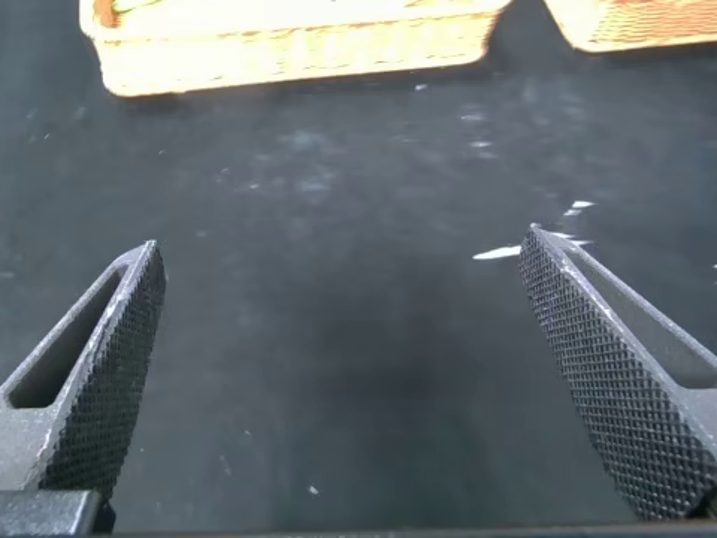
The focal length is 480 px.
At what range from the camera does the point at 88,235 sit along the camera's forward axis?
37.7cm

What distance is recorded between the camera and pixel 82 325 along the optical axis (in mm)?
88

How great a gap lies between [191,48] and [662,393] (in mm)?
454

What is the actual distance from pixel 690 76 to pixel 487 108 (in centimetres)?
24.1

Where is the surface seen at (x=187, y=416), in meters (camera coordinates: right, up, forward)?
(-0.120, -0.103, 0.328)

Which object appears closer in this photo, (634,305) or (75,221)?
(634,305)

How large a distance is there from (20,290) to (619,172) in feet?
1.770

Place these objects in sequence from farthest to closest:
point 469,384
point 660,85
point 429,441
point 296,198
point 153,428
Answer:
point 660,85, point 296,198, point 469,384, point 429,441, point 153,428

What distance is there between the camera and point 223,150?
17.12 inches

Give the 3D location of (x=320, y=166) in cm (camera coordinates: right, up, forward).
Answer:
(-3.6, 9.4, 44.2)

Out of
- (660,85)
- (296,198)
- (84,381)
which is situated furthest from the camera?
(660,85)

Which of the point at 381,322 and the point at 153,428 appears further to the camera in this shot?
the point at 381,322

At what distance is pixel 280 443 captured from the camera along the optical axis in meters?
0.331

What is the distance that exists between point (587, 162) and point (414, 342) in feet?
0.857

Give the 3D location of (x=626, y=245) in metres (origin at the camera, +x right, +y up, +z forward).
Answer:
(0.233, 0.020, 0.451)

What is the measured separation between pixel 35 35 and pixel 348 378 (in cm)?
47.8

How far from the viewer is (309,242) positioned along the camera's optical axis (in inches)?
15.94

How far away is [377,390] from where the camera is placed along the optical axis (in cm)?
35.9

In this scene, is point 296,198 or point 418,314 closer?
point 418,314

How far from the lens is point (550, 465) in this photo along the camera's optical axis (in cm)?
35.5

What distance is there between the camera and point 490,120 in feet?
1.631

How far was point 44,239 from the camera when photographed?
368 mm

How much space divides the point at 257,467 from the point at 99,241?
220 mm
